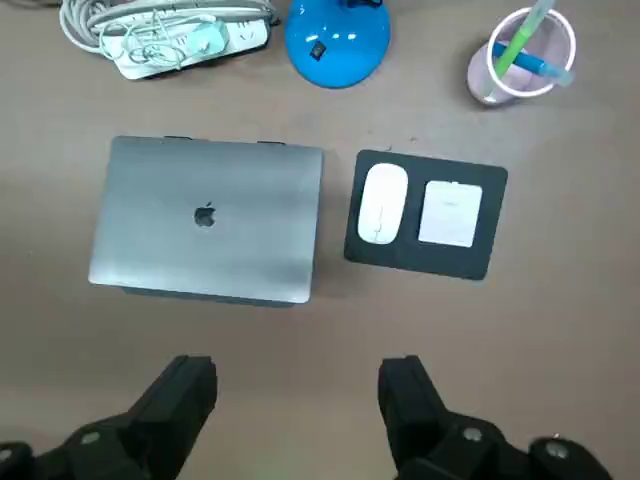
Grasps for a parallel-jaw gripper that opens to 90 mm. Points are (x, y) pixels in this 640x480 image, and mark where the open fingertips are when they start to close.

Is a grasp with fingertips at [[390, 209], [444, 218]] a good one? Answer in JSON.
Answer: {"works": false, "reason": "finger_hits_object"}

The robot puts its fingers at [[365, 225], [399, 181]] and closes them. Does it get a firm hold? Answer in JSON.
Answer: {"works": false, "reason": "too_narrow"}

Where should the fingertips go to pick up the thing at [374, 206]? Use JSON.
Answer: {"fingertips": [[354, 199], [409, 208]]}

